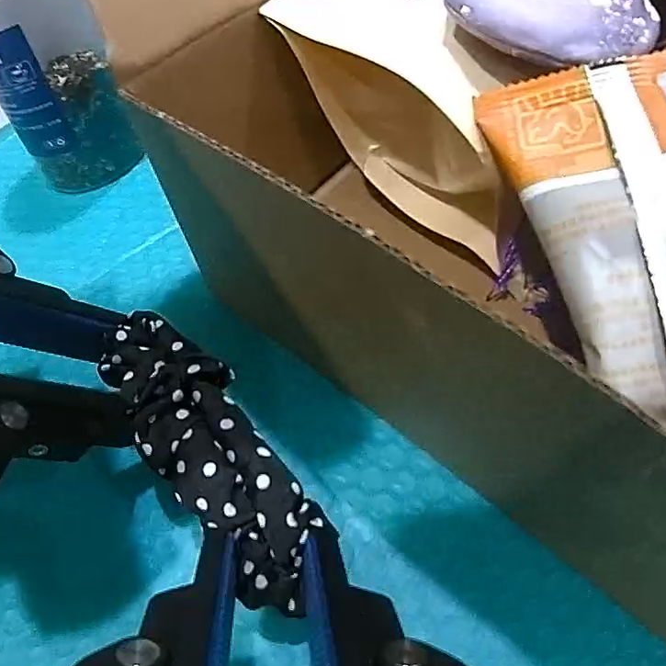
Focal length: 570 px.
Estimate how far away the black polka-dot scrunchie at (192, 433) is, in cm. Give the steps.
True size ~ 2.6 cm
Edges: (175, 492), (260, 437)
Size in the image = sqrt((260 - 175)**2 + (492 - 437)**2) = 101 px
Depth = focal length * true size / size in the image = 570 * 2.6 / 101 = 14.7 cm
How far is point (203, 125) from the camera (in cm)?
18.1
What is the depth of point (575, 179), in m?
0.12
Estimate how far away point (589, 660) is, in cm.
13.2
